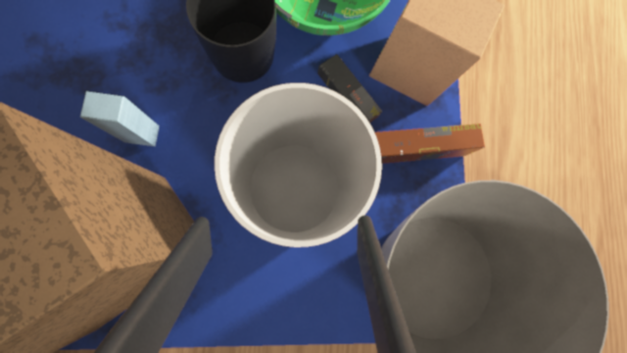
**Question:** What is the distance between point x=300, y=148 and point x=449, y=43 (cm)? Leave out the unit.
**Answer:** 14

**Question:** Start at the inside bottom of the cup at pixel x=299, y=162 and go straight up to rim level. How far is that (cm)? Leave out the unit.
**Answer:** 12

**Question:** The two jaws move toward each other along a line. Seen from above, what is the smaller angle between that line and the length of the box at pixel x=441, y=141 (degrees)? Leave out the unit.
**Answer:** 6

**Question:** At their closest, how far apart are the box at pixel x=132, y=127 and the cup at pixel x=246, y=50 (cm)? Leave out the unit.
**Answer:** 7

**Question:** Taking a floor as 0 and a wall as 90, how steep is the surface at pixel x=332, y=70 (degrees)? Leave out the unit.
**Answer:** 1

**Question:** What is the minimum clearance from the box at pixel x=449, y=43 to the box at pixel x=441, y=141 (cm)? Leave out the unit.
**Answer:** 3

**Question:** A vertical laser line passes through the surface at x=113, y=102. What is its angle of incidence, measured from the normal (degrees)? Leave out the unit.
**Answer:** 0

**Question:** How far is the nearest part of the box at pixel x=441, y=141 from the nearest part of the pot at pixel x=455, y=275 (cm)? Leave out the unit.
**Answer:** 4

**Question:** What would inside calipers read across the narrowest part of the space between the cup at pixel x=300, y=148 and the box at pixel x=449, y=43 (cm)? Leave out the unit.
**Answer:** 8

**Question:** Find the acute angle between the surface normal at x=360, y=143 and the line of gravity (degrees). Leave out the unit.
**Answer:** 88

